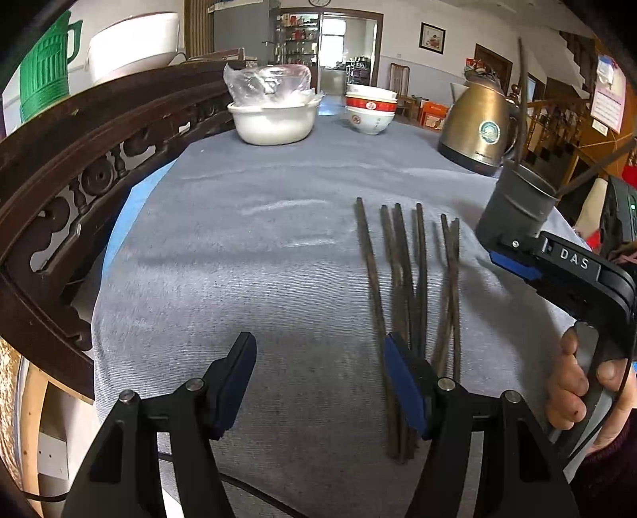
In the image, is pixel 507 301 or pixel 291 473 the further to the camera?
pixel 507 301

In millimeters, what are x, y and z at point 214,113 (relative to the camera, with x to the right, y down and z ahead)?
(-307, -476, 568)

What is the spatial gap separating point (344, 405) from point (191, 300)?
137 millimetres

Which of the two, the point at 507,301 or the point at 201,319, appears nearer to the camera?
the point at 201,319

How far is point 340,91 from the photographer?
12.188ft

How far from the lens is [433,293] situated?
0.192m

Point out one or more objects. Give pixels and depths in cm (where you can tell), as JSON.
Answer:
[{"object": "gold kettle", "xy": [477, 127], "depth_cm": 34.8}, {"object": "carved wooden rail", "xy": [91, 167]}, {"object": "loose chopsticks", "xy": [410, 287], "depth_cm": 19.1}]

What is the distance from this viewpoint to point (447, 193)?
1.040ft

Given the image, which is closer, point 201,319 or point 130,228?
point 201,319

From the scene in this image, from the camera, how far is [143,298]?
0.561 feet

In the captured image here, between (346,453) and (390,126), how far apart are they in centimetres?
71.8

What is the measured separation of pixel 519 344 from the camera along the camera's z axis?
157 millimetres

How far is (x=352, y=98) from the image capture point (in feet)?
1.405

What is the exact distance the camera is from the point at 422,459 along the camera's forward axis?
10.4 centimetres

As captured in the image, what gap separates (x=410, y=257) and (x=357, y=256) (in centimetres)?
5.1

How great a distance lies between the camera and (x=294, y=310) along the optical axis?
176 millimetres

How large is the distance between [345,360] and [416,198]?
242 mm

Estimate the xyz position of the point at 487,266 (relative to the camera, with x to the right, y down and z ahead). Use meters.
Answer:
(0.183, -0.007, 0.217)
